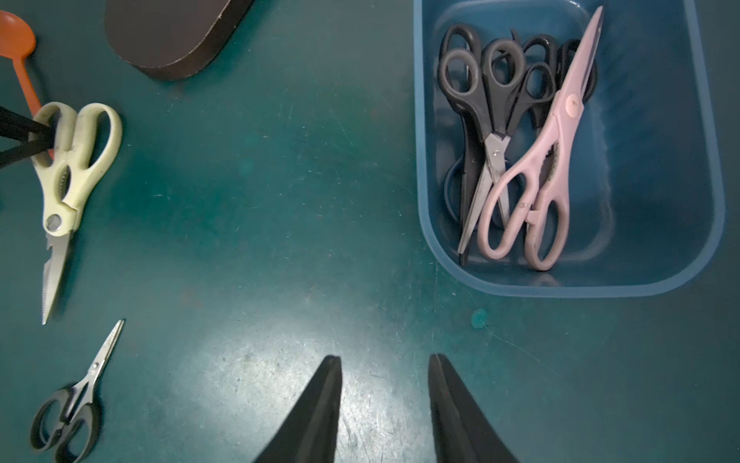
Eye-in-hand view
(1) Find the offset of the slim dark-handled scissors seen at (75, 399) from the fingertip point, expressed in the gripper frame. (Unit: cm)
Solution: left: 26.7, down: 14.1, forward: 7.9
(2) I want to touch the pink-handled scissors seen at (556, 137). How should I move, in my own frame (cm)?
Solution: right: 13.3, up: 5.8, forward: 14.2
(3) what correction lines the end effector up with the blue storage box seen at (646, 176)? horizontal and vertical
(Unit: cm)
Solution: right: 18.6, up: 3.8
